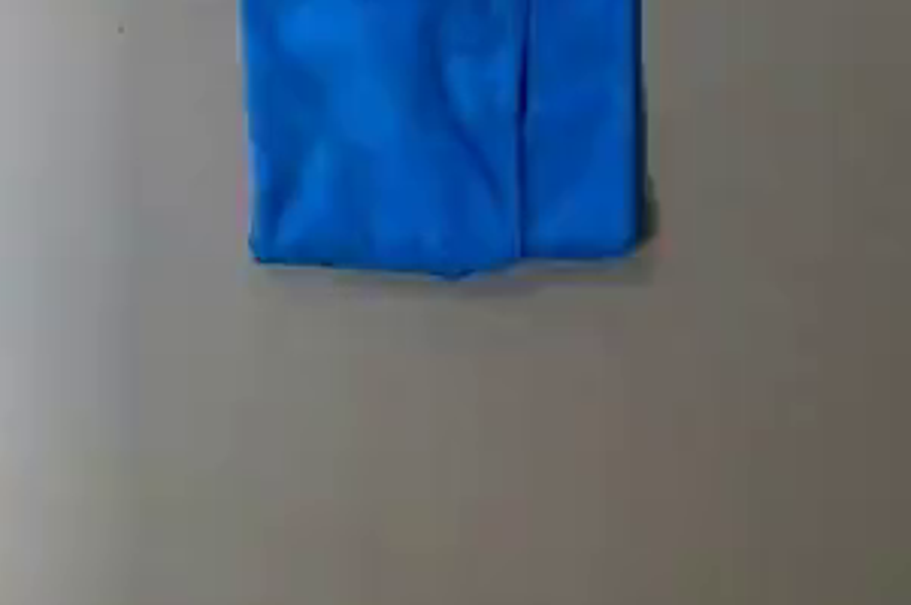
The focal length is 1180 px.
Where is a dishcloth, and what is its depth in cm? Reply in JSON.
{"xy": [440, 104], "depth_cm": 50.5}
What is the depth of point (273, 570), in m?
0.563
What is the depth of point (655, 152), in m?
0.516
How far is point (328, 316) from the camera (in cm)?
53.7
